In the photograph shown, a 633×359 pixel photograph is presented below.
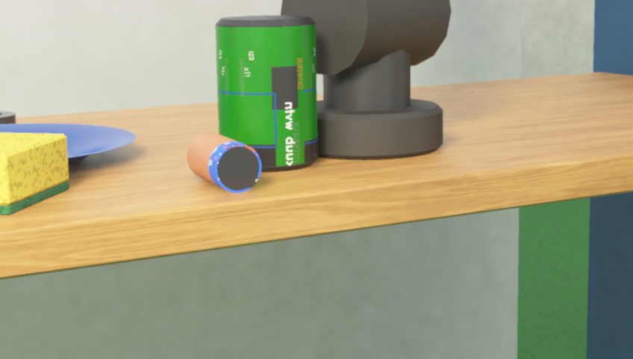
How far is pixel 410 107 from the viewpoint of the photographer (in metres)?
0.964

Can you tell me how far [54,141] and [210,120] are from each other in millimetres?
375

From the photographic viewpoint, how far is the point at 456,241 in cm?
173.6

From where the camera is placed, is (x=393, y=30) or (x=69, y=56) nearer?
(x=393, y=30)

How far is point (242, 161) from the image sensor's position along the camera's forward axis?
809 millimetres

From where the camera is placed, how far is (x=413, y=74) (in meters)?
1.658

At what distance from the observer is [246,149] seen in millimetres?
809

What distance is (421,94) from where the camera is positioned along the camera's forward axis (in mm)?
1354

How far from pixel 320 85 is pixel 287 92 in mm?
720

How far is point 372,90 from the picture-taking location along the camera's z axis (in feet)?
3.096

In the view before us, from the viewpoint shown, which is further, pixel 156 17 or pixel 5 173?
pixel 156 17

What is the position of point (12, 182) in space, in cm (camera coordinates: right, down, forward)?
(-18.8, 0.2, 75.4)

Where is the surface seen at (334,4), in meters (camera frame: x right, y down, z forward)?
(0.013, -0.132, 0.922)

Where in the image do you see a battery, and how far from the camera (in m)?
[224, 162], 0.804 m

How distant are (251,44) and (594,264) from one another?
2.882 ft

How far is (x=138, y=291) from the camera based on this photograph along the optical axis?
1516 mm

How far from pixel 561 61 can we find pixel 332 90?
327.8 centimetres
